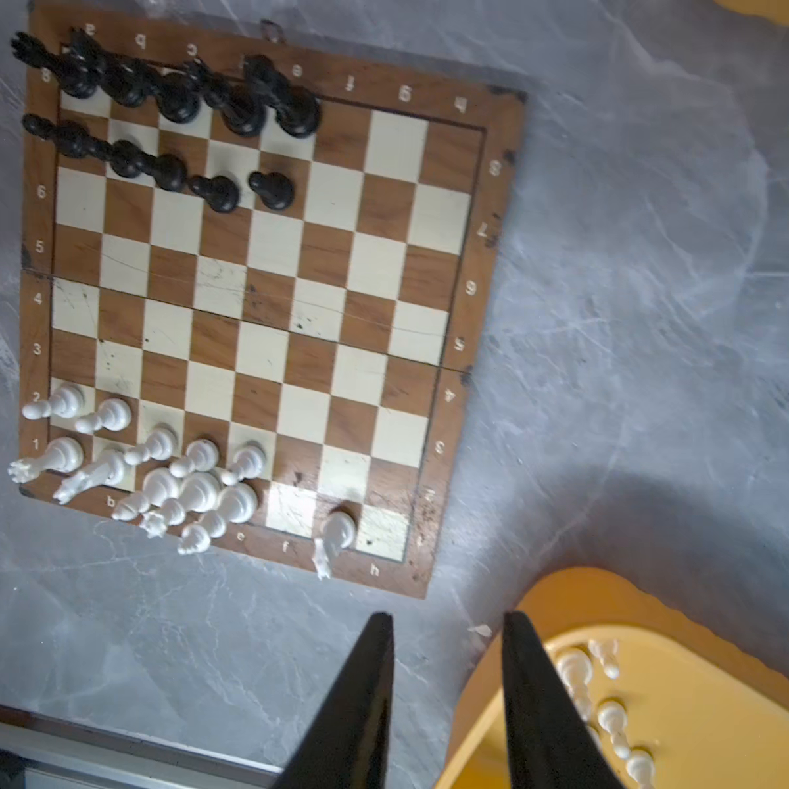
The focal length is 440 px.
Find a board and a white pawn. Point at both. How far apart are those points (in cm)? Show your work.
Board: at (287, 330), depth: about 22.2 cm
White pawn: at (64, 455), depth: about 23.7 cm
Difference across the image: about 13.9 cm
Depth difference = 23.7 - 22.2 = 1.5 cm
Straight-line distance = sqrt(difference across the image^2 + depth difference^2) = sqrt(13.9^2 + 1.5^2) = 14.0 cm
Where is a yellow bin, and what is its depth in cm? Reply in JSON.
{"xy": [726, 724], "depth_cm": 24.7}
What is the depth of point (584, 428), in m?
0.232
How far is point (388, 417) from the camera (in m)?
0.224
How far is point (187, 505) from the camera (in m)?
0.224
